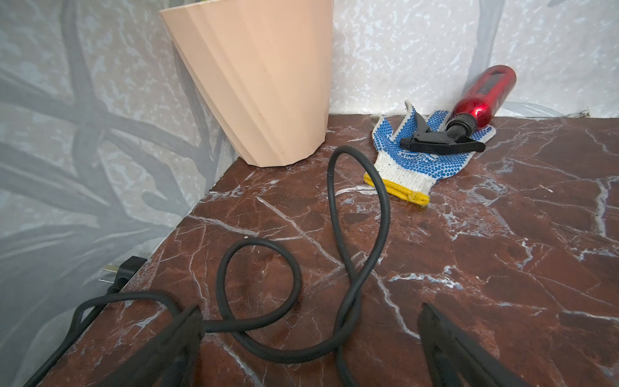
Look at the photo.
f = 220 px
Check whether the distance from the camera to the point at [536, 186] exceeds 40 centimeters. nope
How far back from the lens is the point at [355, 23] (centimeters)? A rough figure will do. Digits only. 36
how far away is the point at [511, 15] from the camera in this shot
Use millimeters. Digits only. 297
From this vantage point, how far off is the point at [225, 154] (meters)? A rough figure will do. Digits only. 0.42
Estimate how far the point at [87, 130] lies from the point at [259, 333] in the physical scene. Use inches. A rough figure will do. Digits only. 10
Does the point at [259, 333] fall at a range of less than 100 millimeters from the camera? nope
